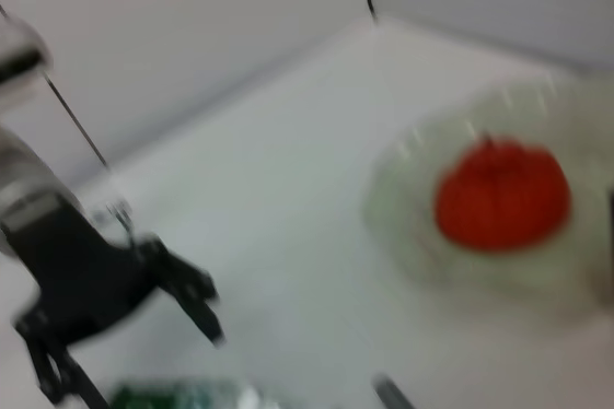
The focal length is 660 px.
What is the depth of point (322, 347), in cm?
46.9
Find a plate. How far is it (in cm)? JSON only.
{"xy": [406, 208], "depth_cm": 49.6}
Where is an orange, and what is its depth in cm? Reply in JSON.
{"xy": [502, 194], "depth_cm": 44.2}
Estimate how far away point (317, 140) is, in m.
0.69
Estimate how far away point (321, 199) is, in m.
0.61
